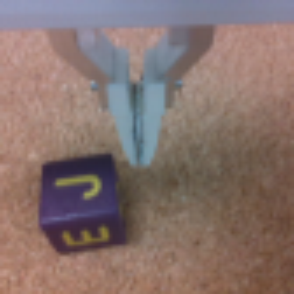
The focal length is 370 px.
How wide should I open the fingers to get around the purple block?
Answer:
It measures about 3.4 centimetres.
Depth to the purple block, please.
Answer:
Estimated at 16.3 centimetres.
